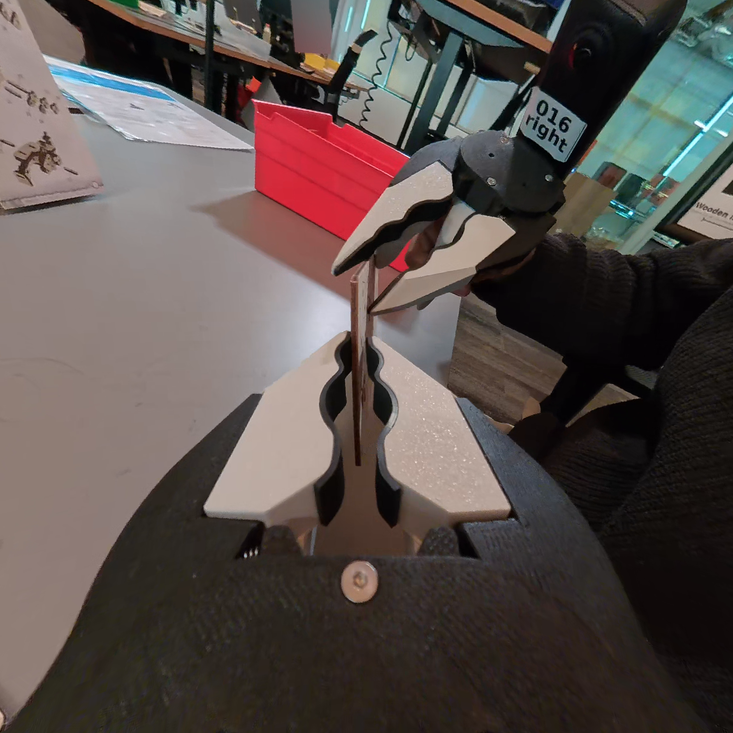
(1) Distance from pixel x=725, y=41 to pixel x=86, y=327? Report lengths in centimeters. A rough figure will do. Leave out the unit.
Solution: 666
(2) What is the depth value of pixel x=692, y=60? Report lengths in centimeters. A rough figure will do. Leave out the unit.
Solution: 396
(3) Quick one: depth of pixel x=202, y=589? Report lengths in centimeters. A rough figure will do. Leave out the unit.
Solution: 5
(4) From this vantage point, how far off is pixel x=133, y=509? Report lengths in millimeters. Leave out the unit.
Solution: 145
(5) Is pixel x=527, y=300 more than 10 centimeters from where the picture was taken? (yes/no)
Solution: Yes
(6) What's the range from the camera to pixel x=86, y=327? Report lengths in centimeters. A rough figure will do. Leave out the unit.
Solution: 20
